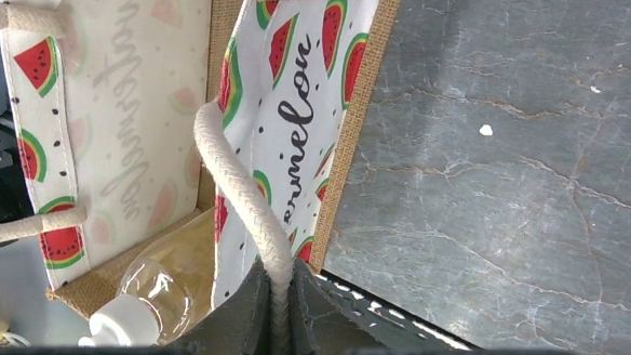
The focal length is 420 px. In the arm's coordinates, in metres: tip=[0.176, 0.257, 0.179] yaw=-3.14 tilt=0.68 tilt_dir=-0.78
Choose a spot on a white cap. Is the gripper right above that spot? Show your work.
White cap: at (125, 321)
Where the gripper would land: (405, 158)
Error right in the image: about -0.085 m
Error up in the image: about -0.052 m
Image right, in the arm's axes = (cos(yaw), sin(yaw)) = (cos(-3.14), sin(-3.14)) = (-1.000, -0.002)
Image up, in the arm's axes = (-sin(yaw), cos(yaw)) = (0.002, -1.000)
Move = error right * image right + error up * image up = -0.085 * (-1.000, -0.002) + (-0.052) * (0.002, -1.000) = (0.085, 0.052) m
Goal = tip + move = (0.176, 0.257) + (0.085, 0.052) = (0.261, 0.309) m
Distance to move = sqrt(0.085^2 + 0.052^2) = 0.100 m
Lined up (within 0.02 m)? 0.100 >= 0.02, so no
